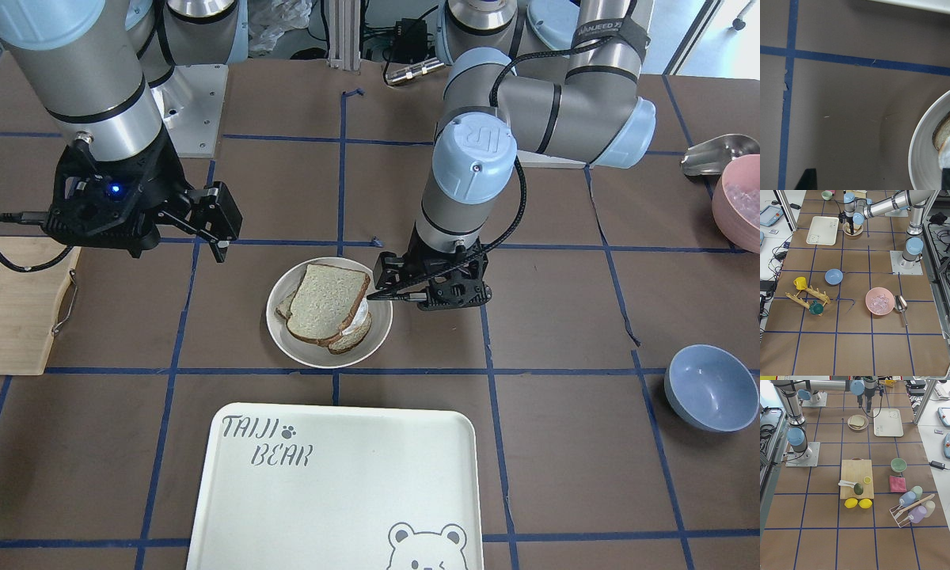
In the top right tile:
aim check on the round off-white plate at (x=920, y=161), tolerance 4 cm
No.

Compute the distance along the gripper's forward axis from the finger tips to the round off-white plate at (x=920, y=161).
Approximately 9.4 cm.

